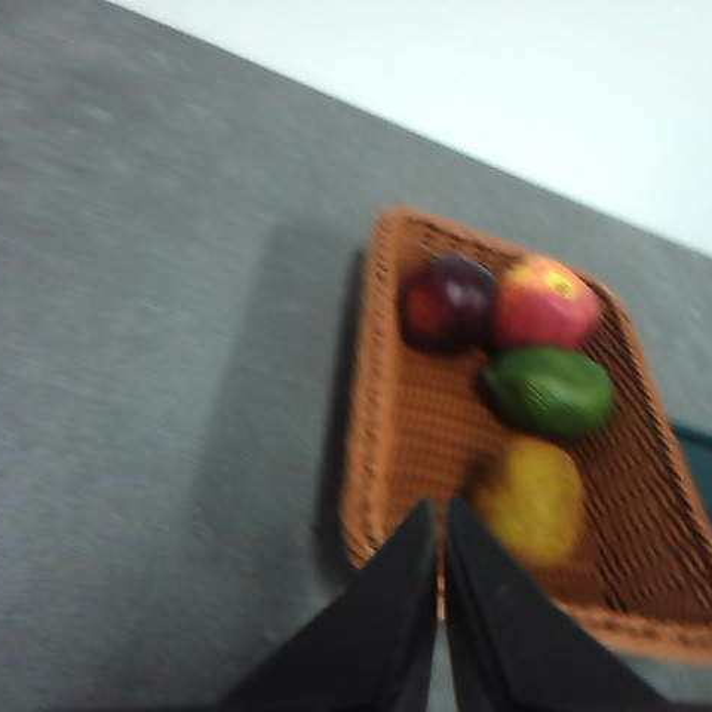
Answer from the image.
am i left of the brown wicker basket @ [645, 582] yes
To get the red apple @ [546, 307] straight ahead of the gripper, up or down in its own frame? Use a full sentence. For pointing at the red apple @ [546, 307], the required vertical shift in the gripper's frame is down.
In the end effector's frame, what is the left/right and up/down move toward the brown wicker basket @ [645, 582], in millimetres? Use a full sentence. To line the gripper up with the brown wicker basket @ [645, 582] in its own frame, it should move 105 millimetres right and 161 millimetres down.
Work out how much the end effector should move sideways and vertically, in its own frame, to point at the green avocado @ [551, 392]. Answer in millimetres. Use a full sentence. The alignment correction needed for the green avocado @ [551, 392] in the gripper's frame is 63 millimetres right and 85 millimetres down.
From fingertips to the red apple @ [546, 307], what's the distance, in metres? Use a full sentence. The red apple @ [546, 307] lies roughly 0.312 metres from the fingertips.
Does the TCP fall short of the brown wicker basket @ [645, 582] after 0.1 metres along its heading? yes
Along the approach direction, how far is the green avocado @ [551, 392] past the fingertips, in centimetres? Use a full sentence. Depth-wise, along the approach, the green avocado @ [551, 392] lies in front of the fingers by 25.5 centimetres.
